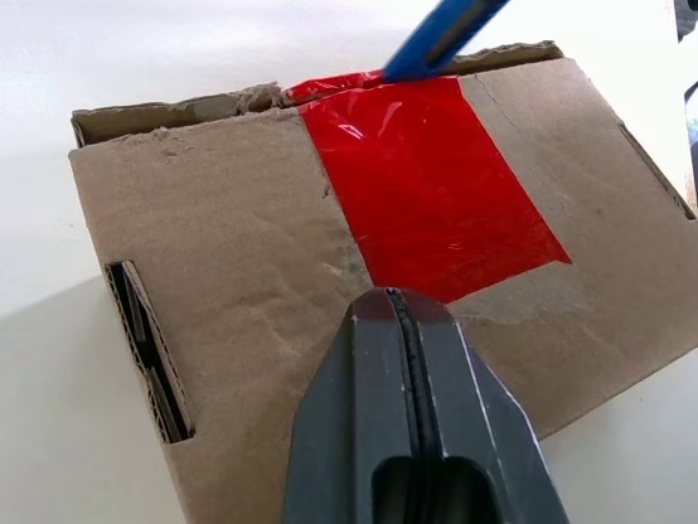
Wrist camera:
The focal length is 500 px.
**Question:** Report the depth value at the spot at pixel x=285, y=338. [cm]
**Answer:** about 9.6 centimetres

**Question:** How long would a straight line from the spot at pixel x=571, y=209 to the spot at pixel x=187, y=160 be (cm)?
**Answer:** about 9.6 centimetres

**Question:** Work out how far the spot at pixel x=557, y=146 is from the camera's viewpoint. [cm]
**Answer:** about 13.8 centimetres

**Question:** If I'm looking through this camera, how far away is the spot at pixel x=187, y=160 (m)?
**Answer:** about 0.110 metres

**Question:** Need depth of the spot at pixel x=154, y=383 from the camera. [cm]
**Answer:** about 8.8 centimetres

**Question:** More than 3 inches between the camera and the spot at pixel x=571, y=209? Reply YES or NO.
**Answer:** YES

